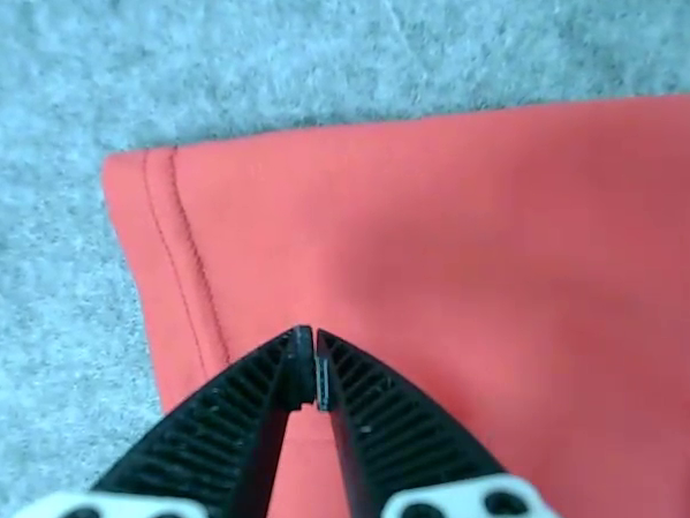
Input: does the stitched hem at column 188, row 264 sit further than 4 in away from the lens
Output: yes
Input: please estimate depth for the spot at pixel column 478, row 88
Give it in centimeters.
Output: 15.6 cm
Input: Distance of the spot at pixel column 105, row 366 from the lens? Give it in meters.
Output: 0.171 m
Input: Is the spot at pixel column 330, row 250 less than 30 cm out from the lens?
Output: yes
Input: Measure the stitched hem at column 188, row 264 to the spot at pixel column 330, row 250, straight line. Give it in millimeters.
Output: 44 mm
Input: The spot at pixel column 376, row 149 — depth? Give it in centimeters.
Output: 15.5 cm
